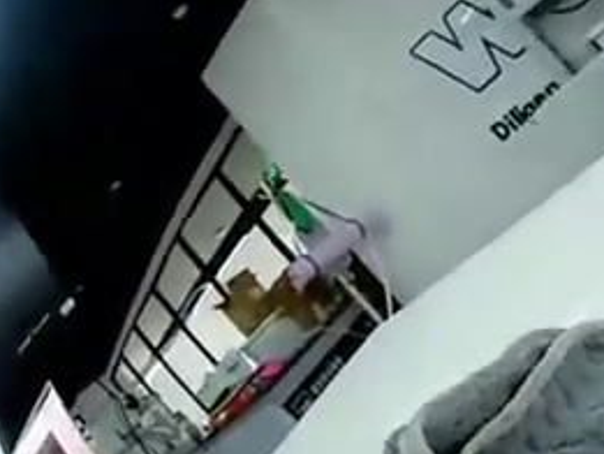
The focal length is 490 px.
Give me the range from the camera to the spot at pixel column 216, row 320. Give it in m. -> 5.339 m
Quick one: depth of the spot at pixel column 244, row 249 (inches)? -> 182.9 in
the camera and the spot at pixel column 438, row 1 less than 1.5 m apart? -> no
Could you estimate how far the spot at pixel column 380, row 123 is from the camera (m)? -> 2.795 m
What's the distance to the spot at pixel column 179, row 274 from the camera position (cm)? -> 537.1 cm
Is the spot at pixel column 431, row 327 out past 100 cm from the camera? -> no
